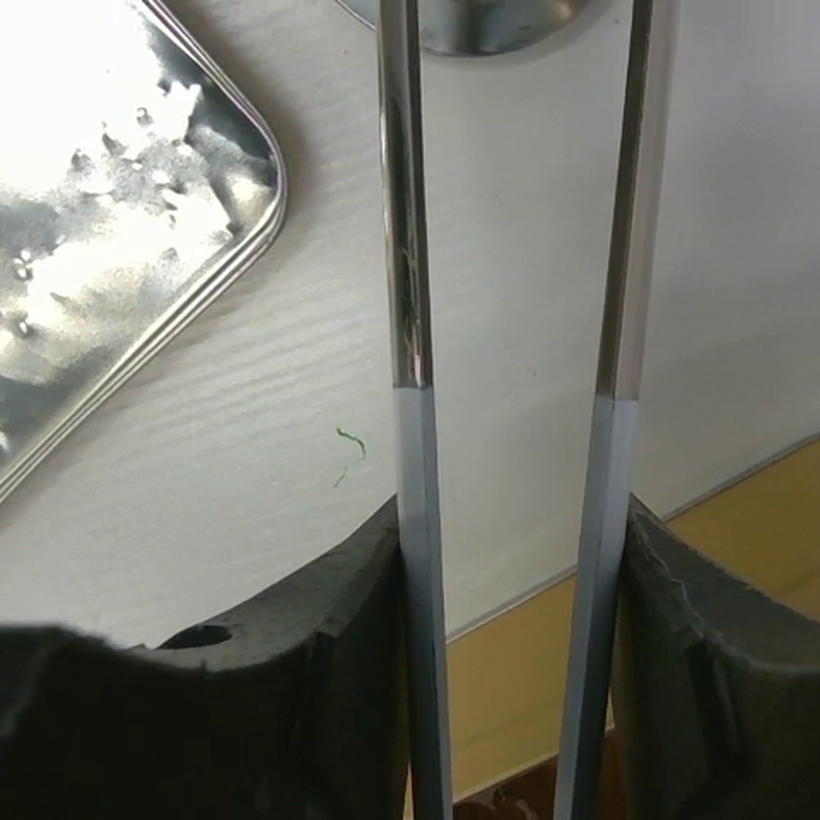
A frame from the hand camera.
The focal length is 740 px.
Looking at this frame, should the TCP go left to align with the tray @ (x=43, y=187)? (yes/no)

yes

What is the depth gap between the gripper fingertips and the tray @ (x=43, y=187), along the approach direction only? Use a full sentence.

The along-axis distance from the fingertips to the tray @ (x=43, y=187) works out to 6.1 centimetres.

